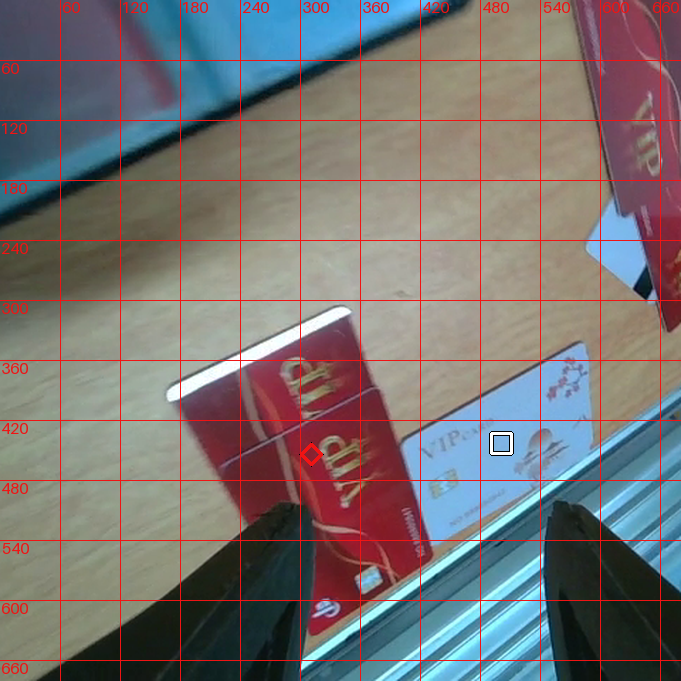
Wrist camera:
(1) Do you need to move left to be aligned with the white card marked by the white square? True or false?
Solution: False.
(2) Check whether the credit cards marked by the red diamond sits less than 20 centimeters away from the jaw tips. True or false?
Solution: True.
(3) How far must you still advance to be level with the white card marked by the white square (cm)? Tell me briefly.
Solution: Around 10.6 centimeters forward.
